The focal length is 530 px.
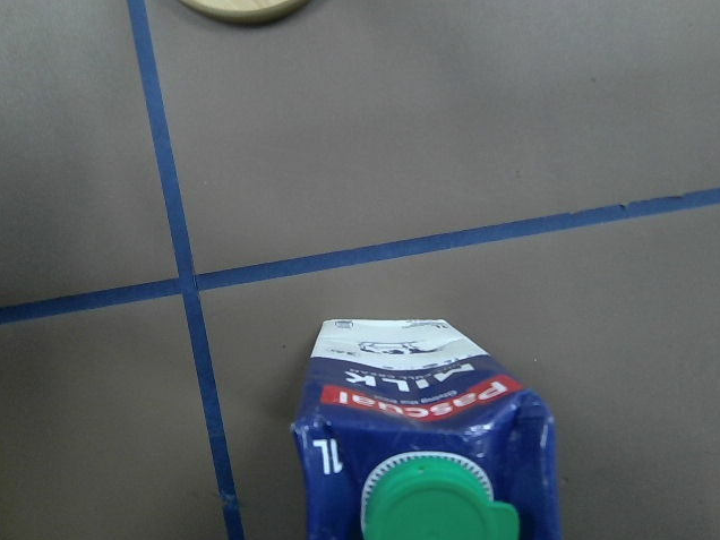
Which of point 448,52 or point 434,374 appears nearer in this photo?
point 434,374

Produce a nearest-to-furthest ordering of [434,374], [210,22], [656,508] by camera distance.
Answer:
[434,374]
[210,22]
[656,508]

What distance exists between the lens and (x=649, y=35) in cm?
31.3

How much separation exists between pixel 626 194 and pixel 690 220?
4.3 centimetres

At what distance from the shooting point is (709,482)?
12.90 inches

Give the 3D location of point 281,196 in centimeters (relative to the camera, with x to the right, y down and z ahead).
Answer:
(-4.7, -4.4, 31.2)

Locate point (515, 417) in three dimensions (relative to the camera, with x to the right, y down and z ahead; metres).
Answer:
(0.041, 0.038, 0.137)

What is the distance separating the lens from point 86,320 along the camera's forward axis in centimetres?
31.2

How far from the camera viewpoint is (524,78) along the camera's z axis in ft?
1.026

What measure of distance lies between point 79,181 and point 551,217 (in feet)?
0.919

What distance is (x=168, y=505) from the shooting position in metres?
0.319

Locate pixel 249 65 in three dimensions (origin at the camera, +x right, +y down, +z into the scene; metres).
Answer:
(-0.064, -0.120, 0.308)

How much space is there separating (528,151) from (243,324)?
199mm

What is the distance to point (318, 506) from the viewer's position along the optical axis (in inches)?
4.99

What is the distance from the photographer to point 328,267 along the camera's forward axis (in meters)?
0.315

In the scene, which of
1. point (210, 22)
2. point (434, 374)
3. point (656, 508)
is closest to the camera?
point (434, 374)

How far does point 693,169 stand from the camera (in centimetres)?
31.8

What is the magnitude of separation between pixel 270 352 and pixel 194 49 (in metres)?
0.183

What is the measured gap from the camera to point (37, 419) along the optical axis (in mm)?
314

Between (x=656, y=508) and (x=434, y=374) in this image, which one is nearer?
(x=434, y=374)

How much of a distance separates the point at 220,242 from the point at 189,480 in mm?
145

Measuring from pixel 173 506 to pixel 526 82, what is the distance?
0.332m
